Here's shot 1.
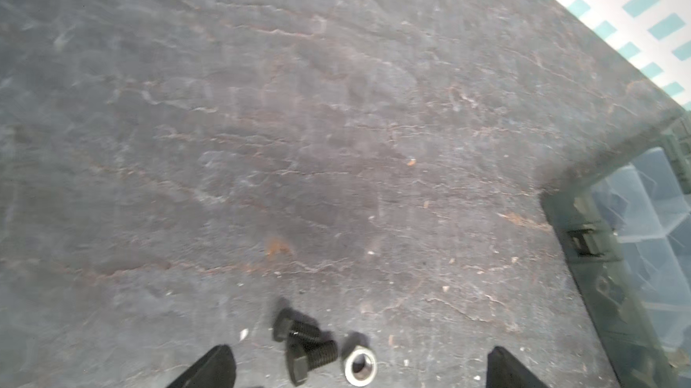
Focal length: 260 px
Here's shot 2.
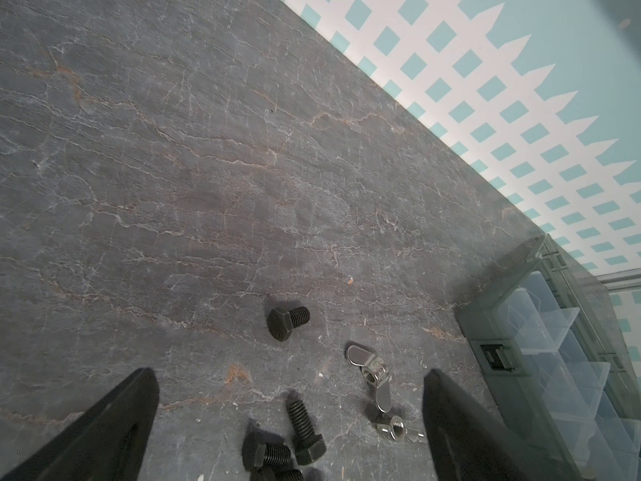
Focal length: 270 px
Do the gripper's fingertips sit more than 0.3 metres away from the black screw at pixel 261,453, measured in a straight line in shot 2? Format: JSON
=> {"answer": false}
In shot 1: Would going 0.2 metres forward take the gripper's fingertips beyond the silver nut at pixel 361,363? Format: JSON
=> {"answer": true}
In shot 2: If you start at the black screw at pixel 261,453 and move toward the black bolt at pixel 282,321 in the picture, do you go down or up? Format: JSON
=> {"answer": "up"}
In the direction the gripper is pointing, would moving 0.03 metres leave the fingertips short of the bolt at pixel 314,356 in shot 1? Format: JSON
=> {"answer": true}
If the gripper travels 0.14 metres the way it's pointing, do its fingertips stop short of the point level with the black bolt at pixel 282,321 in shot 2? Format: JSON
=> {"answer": false}
